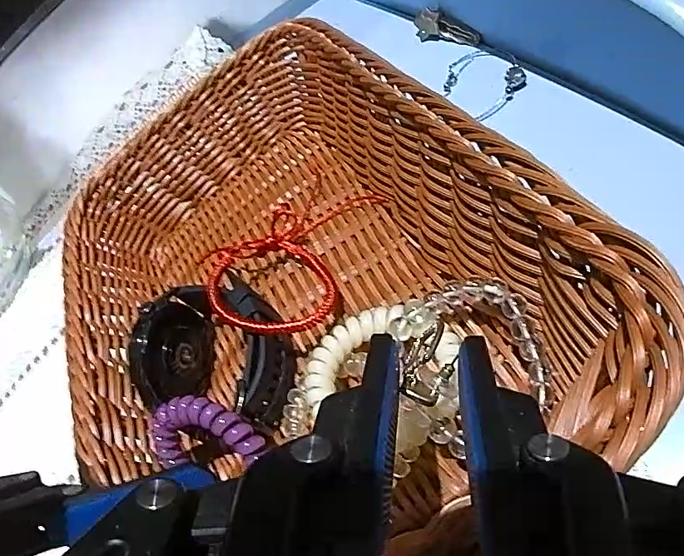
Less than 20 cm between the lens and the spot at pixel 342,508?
yes

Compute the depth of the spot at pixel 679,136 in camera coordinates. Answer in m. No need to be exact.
roughly 0.19 m

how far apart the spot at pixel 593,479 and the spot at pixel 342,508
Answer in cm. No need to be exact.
roughly 4 cm

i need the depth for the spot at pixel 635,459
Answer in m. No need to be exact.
roughly 0.09 m

